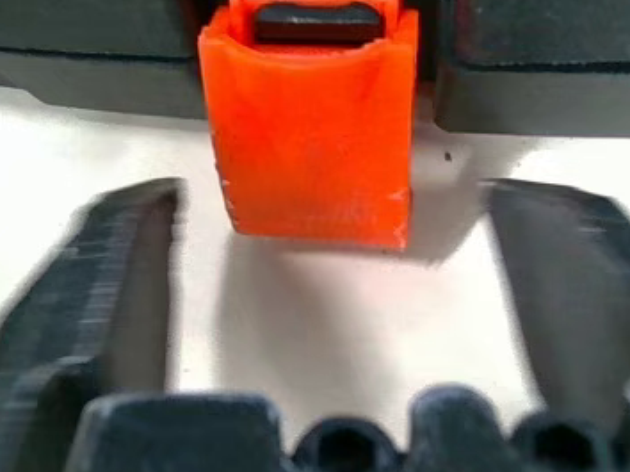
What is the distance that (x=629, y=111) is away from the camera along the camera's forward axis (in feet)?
0.338

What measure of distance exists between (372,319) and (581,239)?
4.0cm

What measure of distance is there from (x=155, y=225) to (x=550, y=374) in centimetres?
5.5

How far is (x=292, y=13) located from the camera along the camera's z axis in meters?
0.087

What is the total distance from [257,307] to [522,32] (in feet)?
0.196

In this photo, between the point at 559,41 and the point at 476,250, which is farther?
the point at 476,250

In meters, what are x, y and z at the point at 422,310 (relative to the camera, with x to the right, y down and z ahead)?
(0.017, 0.012, 0.113)

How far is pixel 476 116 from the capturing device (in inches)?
4.22

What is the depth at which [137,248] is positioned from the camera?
8.0 cm

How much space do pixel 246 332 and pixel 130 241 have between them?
42mm

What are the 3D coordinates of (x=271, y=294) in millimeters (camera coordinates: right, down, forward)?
(-7, 9, 117)

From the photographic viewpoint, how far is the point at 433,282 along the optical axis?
0.114 meters

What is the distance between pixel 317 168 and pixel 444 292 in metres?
0.029

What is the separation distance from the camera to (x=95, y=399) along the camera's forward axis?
0.211 feet

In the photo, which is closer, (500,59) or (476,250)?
(500,59)

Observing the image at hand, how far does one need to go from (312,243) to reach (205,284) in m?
0.019

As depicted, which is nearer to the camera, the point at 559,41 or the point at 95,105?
the point at 559,41

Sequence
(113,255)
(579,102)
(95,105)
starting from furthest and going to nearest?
(95,105)
(579,102)
(113,255)

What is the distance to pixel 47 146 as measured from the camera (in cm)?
13.0

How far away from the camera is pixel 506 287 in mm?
107

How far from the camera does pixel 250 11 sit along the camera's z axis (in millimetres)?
87

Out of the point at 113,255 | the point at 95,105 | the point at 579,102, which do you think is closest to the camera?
the point at 113,255

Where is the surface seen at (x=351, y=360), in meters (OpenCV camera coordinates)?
(0.006, 0.019, 0.112)
